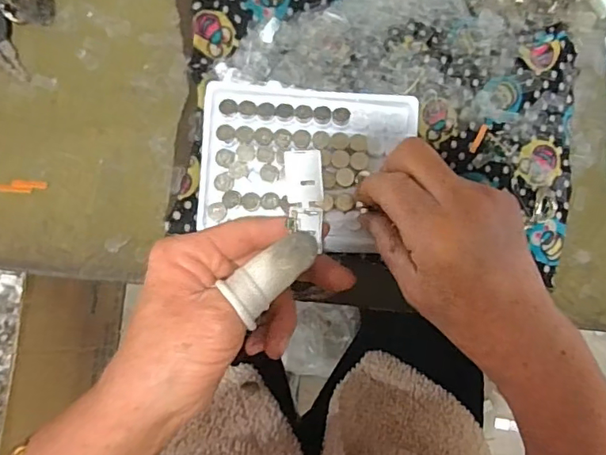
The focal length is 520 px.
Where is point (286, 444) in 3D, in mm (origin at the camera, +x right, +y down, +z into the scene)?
(-12, 172, 402)

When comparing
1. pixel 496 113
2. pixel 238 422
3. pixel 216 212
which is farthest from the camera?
pixel 238 422

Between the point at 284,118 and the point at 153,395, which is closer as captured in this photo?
the point at 153,395

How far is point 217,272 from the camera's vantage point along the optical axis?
27.5 centimetres

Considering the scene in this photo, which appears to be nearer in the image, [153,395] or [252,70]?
[153,395]

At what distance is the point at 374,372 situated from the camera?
1.624ft

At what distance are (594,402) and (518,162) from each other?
171 mm

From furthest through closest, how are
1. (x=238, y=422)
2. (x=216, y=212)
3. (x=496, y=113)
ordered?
(x=238, y=422), (x=496, y=113), (x=216, y=212)

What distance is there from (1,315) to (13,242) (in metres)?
0.607

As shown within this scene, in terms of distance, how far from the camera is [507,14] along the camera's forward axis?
0.373m

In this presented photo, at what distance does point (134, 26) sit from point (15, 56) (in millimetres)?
81

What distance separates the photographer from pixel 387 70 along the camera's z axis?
367 mm

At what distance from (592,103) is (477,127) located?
91 millimetres

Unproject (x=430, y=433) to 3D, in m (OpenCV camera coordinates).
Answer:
(0.119, 0.191, 0.458)

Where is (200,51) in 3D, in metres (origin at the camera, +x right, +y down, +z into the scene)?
(-0.066, -0.116, 0.365)

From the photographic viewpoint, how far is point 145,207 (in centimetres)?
36.0

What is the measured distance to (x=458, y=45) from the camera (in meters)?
0.369

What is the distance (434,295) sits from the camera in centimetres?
24.6

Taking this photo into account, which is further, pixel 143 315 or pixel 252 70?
pixel 252 70

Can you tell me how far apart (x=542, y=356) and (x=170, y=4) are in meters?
0.333

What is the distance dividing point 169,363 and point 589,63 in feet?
1.156

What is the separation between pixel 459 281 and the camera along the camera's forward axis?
0.777ft

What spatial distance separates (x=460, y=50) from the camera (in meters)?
0.368
